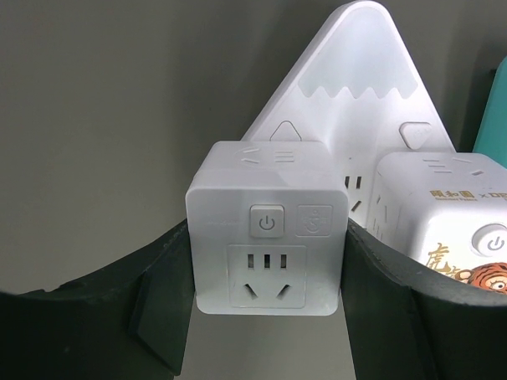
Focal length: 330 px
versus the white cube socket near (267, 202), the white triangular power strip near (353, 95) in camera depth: farther
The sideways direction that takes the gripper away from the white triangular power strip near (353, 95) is left.
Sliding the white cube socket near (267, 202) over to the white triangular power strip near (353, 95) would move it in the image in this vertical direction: up.
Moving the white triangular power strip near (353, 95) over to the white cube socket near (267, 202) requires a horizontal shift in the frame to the left.
